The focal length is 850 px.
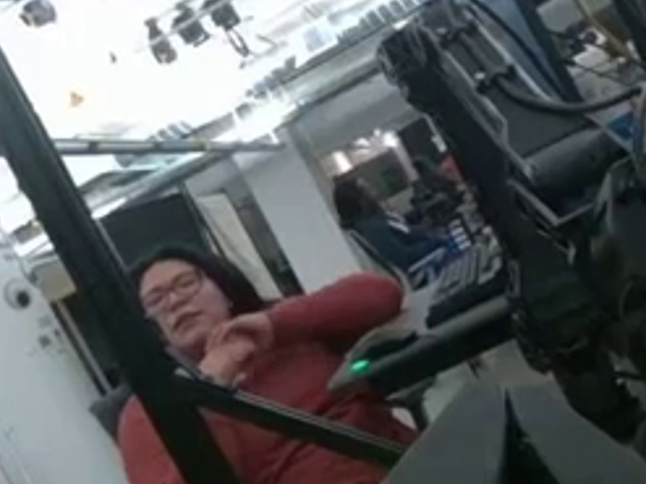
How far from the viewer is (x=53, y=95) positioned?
448.1 cm

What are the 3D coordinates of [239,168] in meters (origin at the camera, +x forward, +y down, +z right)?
(4.813, -0.397, -0.437)

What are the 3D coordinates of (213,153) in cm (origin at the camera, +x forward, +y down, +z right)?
(479.8, -47.9, -57.5)

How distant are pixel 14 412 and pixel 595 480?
3.821m

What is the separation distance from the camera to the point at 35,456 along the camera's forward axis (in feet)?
11.931

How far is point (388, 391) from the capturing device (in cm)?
125.8

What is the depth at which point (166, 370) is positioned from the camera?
75.9cm

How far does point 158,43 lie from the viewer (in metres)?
4.666

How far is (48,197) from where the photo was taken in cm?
78.0

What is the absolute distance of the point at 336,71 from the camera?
475.9 cm

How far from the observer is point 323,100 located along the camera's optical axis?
4773 millimetres

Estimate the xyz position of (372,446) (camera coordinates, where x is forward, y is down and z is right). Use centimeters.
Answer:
(74.4, 17.8, 4.5)

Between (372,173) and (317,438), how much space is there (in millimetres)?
4022

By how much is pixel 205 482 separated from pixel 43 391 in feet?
10.363

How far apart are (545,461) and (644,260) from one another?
36.6cm

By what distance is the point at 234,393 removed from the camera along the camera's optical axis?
75.6cm
